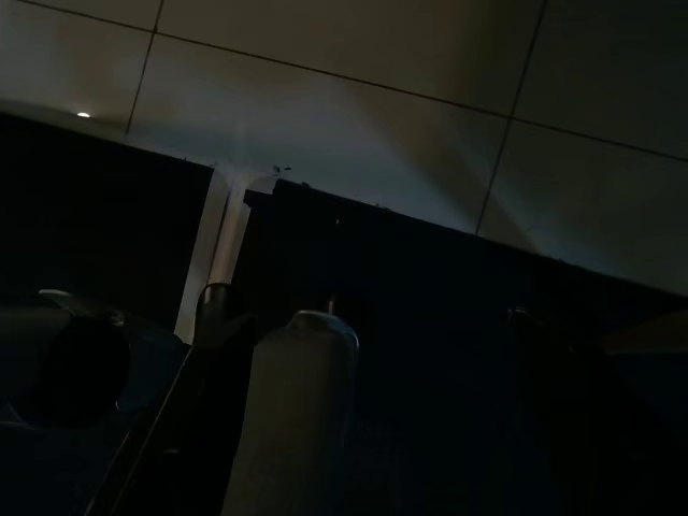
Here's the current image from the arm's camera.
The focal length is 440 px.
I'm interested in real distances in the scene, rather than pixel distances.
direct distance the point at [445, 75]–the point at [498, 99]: 8.2cm
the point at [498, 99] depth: 62.0cm
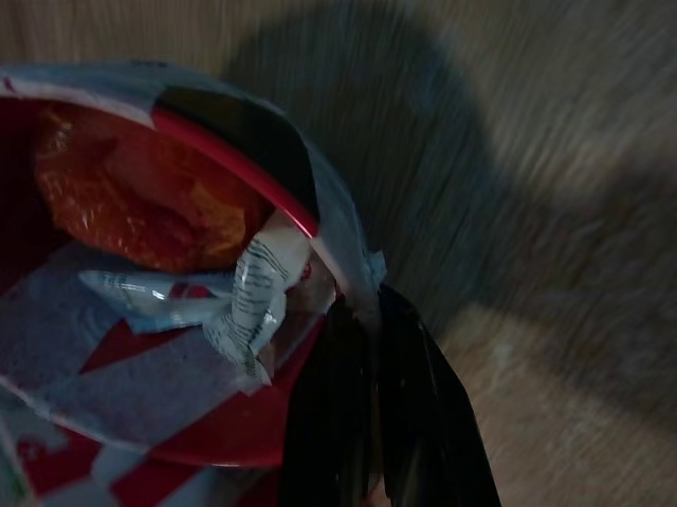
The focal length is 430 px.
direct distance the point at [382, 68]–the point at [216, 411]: 11.5cm
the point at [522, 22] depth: 10.1cm
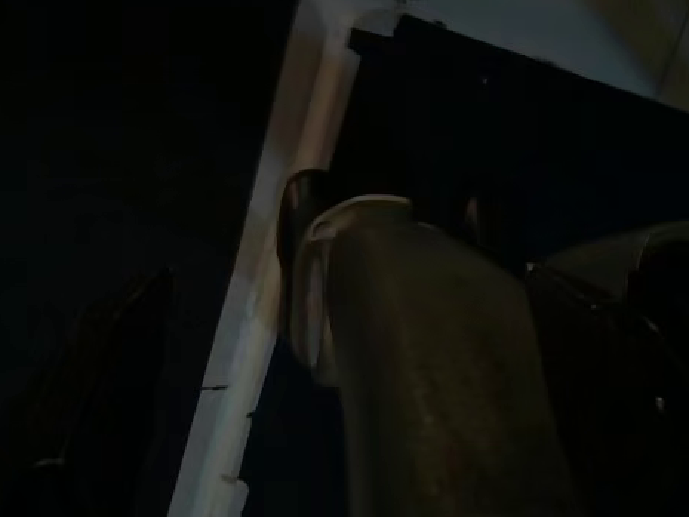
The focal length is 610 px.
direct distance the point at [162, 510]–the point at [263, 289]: 27.4cm
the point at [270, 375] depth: 66.4cm
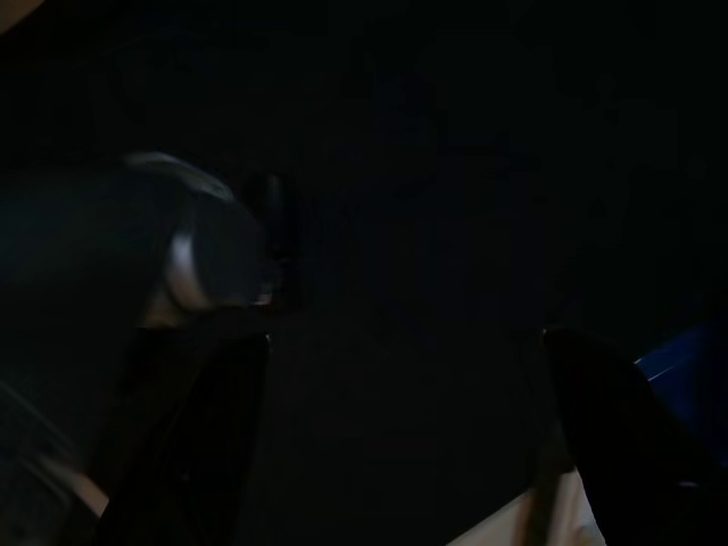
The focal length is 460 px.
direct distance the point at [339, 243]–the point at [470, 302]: 21.1cm
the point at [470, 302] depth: 68.3cm
